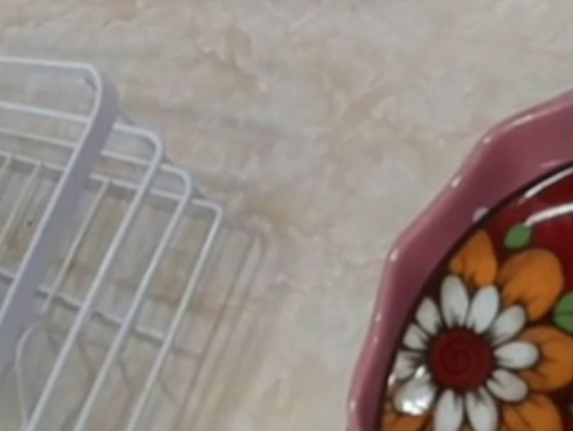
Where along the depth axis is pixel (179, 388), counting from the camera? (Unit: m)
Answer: 0.428 m
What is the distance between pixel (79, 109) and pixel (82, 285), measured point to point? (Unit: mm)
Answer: 116 mm
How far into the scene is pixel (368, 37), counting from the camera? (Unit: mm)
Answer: 447 mm
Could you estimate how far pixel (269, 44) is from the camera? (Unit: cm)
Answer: 48.3 cm
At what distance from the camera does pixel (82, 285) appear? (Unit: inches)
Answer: 19.4 in
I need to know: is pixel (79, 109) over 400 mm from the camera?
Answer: yes
